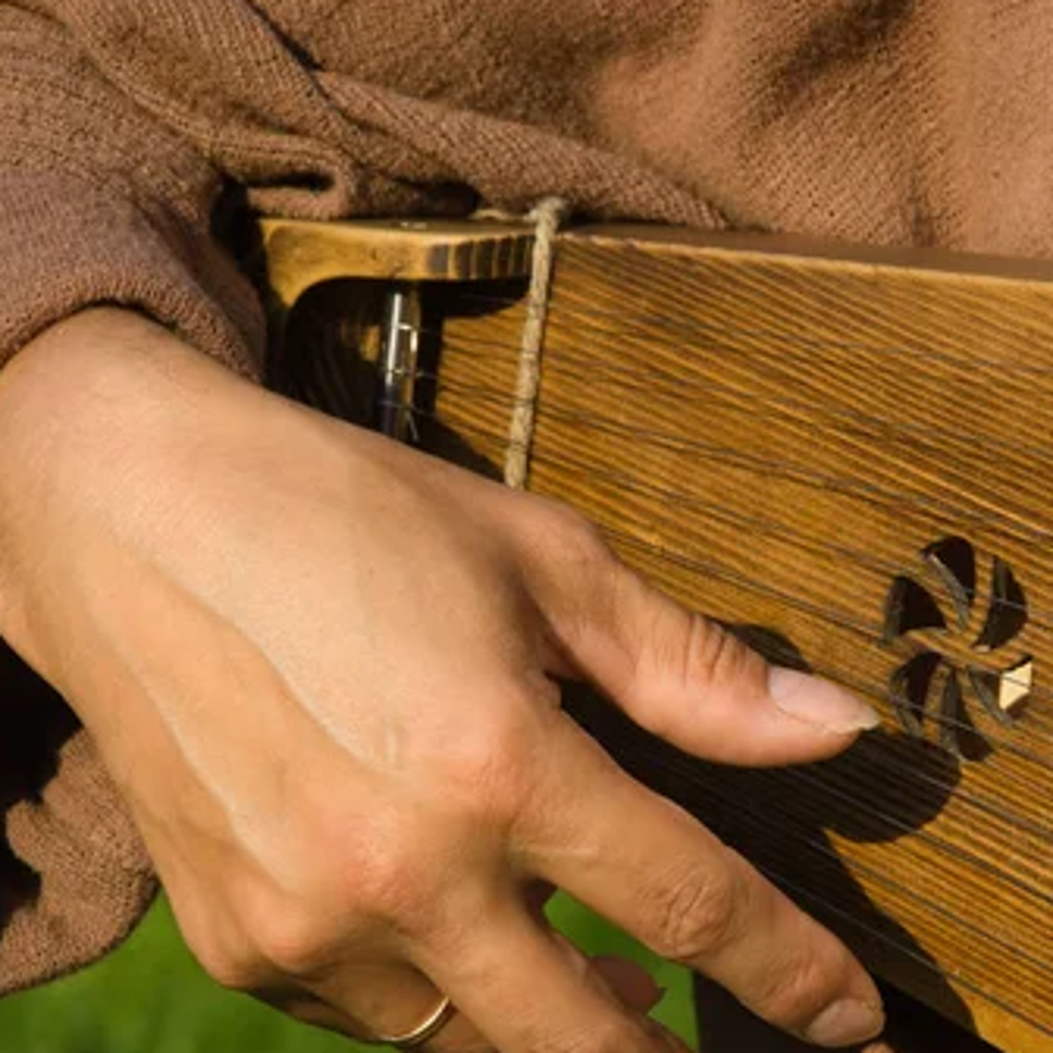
Q1. How long is the carved rosette in centimetres?
A1. About 3.8 cm, I think.

Q2. depth from camera for the carved rosette
Report lengths in centimetres.
A2. The camera is 58.7 cm from the carved rosette.

